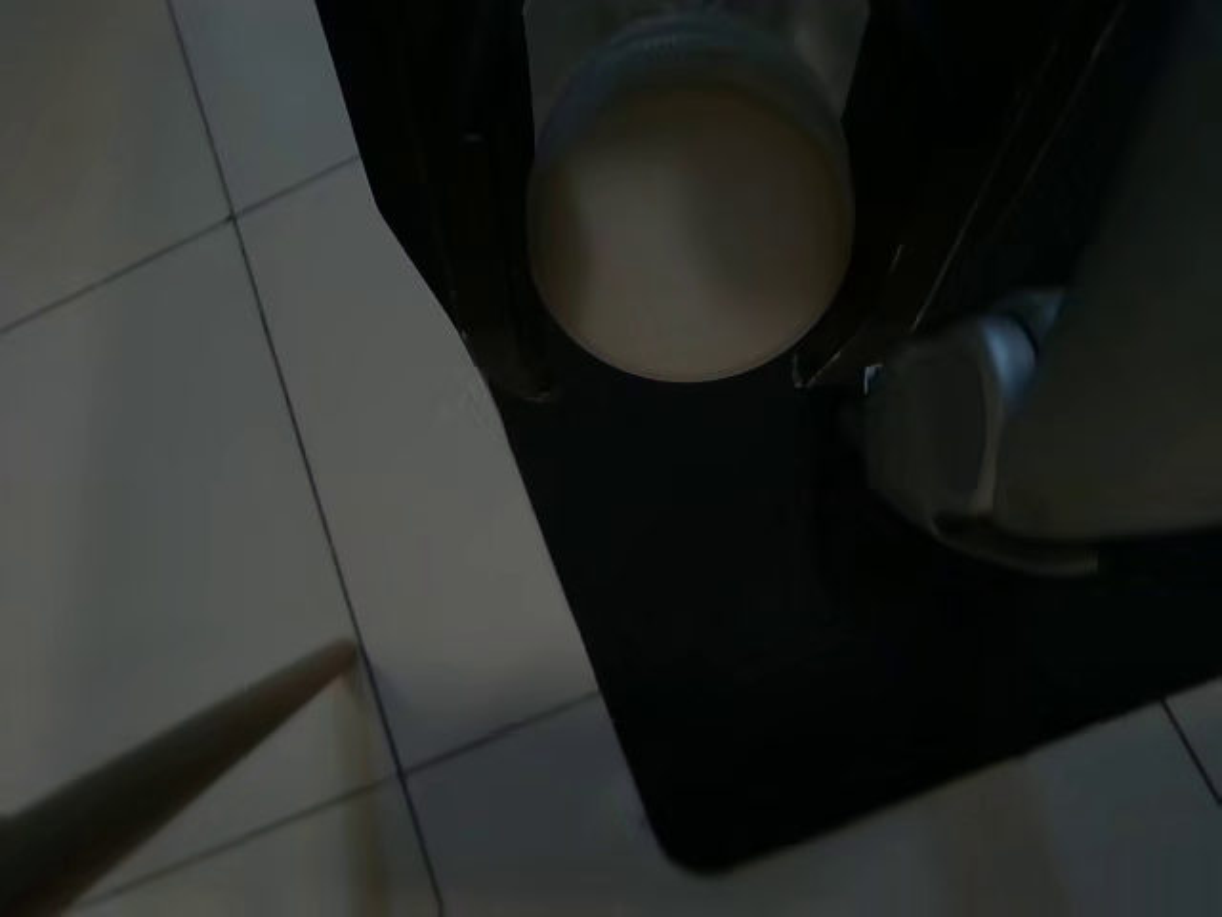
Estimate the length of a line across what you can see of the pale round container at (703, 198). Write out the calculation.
Real span ≈ 3.2 cm
Opposite edges: (529, 198), (850, 198)
Span in the image = 850 − 529 = 321 px
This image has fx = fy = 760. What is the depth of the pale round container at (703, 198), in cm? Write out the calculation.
Depth = focal length × real span ÷ span in the image = 760 × 3.2 ÷ 321 = 7.6 cm
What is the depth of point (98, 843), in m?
0.25
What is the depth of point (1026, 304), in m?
0.25
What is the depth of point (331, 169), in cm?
60.7
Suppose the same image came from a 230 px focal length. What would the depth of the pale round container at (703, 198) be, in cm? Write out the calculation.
Depth = focal length × real span ÷ span in the image = 230 × 3.2 ÷ 321 = 2.3 cm
